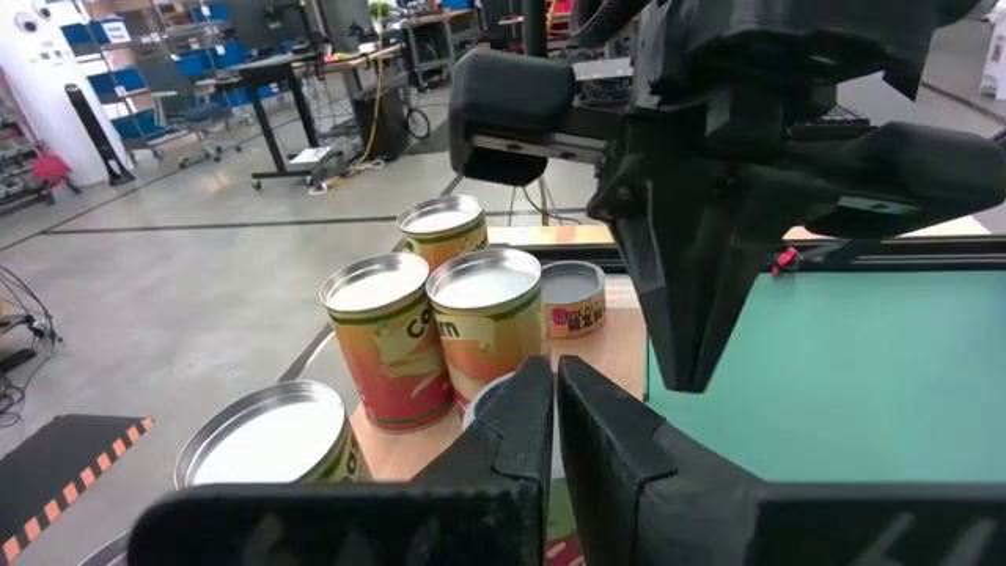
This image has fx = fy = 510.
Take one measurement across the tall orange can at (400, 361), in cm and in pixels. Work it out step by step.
Physical span ≈ 11.5 cm
Edges: (367, 260), (422, 426)
Span in the image = √((422 - 367)² + (426 - 260)²) = 175 px
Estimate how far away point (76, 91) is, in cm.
451.3
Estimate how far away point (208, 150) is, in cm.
500.4
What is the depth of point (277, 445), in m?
0.207
